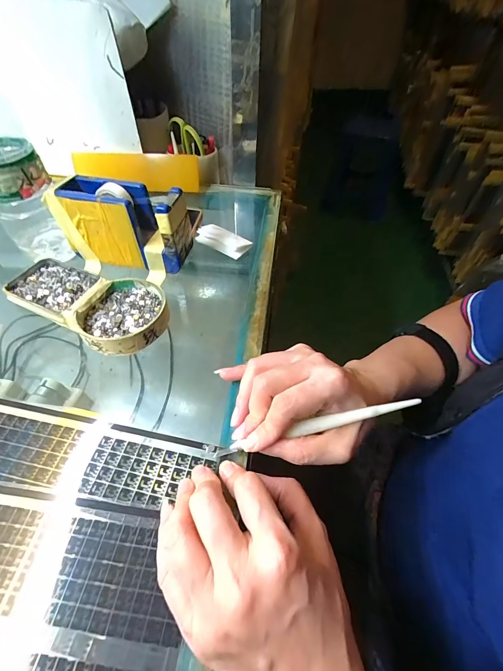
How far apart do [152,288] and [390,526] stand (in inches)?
14.80

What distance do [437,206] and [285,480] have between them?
1751 millimetres

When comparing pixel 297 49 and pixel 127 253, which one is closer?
pixel 127 253

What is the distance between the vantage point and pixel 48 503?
0.634 feet

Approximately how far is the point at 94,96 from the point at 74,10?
0.081m

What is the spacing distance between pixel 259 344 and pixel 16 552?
0.724 feet

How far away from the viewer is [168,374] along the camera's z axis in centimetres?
46.7

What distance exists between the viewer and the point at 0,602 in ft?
0.536

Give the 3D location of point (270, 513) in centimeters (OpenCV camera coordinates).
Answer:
(1.0, 9.5, 15.7)

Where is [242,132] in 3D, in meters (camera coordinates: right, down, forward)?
(-0.017, -0.379, 0.553)

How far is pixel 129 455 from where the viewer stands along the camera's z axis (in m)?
0.214

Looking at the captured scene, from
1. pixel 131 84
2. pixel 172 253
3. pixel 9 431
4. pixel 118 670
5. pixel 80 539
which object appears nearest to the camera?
pixel 118 670

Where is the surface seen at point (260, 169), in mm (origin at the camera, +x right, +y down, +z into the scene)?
(18, -351, 626)

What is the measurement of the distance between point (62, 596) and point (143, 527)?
0.050m

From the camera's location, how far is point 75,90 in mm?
392

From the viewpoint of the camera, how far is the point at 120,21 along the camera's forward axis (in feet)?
1.240

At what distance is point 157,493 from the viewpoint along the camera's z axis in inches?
7.88

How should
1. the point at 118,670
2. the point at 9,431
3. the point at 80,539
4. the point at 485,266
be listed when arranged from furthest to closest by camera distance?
1. the point at 485,266
2. the point at 9,431
3. the point at 80,539
4. the point at 118,670

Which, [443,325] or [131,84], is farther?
[131,84]

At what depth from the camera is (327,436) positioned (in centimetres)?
21.0

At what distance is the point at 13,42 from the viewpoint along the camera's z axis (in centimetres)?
36.0

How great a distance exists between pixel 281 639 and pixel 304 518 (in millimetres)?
60
